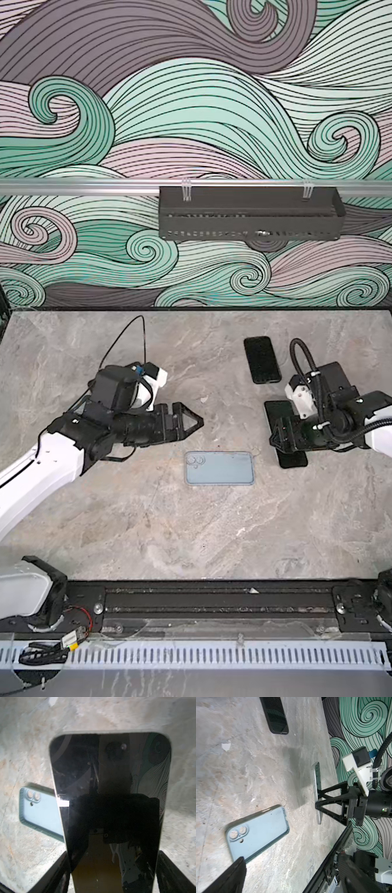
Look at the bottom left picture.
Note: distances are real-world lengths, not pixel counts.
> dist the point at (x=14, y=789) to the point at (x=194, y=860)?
about 337mm
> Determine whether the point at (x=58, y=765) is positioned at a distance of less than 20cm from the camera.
yes
